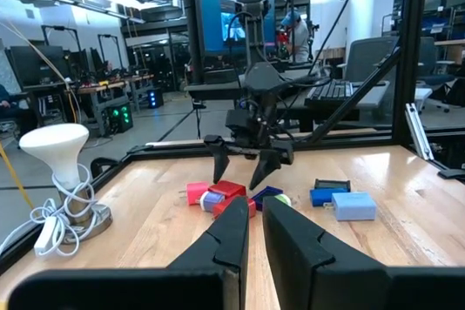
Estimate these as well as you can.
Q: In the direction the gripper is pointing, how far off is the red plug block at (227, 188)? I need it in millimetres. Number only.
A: 337
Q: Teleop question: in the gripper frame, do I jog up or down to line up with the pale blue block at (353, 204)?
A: down
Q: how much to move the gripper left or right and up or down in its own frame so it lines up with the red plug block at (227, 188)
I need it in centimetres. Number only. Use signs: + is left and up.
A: 1.0, -16.0
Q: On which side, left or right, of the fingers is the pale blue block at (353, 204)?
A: right
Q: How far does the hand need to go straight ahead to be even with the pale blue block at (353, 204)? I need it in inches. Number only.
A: 10.8
